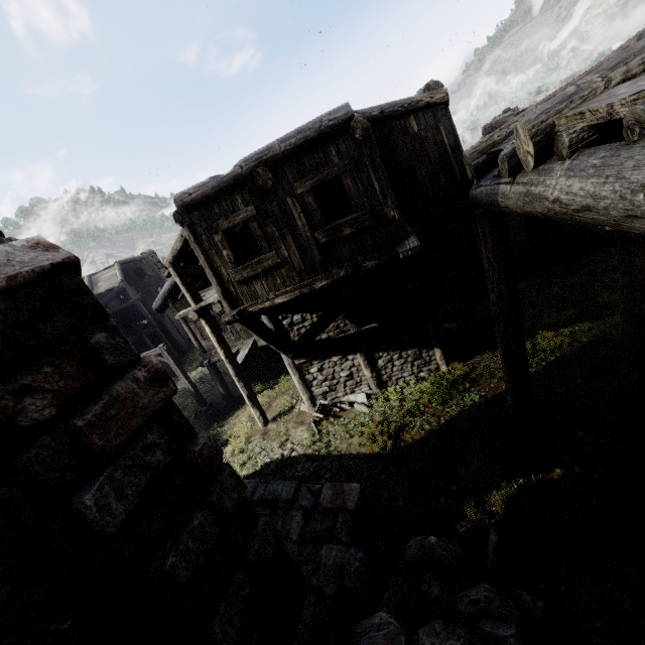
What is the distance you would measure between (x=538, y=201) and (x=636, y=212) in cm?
124

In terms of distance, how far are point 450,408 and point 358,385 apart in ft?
11.3

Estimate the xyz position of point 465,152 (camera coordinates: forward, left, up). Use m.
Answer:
(4.86, -2.15, 2.56)

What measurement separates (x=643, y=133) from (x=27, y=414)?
397cm

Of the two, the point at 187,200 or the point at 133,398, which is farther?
the point at 187,200

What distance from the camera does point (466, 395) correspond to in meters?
9.09

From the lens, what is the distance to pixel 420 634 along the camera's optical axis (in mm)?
3910

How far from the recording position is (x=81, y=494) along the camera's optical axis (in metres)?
2.09

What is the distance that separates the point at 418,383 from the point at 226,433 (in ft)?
26.4

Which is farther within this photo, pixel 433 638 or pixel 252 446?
pixel 252 446

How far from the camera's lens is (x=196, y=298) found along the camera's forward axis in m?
10.8

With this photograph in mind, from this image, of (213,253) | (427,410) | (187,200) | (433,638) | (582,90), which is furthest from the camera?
(427,410)

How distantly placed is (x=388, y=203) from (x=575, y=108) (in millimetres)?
4546

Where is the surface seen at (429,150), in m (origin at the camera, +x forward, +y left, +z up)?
(8.59, -2.86, 4.57)

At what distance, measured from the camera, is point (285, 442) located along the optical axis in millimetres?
11117

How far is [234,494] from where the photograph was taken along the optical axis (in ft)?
10.2

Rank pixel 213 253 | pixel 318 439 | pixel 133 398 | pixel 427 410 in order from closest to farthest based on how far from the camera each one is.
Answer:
1. pixel 133 398
2. pixel 213 253
3. pixel 427 410
4. pixel 318 439

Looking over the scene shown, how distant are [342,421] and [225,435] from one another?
5529 mm

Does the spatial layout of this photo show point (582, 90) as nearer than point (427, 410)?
Yes

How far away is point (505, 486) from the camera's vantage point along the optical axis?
610cm

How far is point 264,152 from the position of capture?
271 inches

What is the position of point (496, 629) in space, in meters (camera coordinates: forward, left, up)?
(3.79, -2.04, -3.61)

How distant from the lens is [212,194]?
23.9 ft
